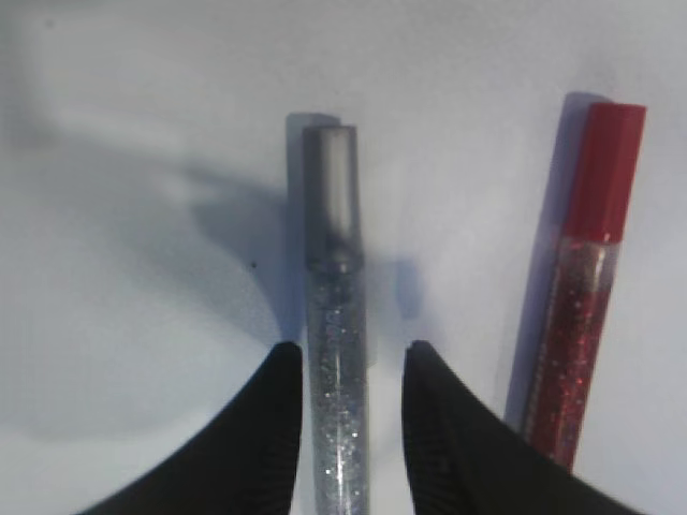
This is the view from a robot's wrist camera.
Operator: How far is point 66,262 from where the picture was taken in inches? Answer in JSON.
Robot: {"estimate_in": 4.7}
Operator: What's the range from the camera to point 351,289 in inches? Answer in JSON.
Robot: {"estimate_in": 4.9}
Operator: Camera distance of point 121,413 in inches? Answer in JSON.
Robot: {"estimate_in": 5.2}
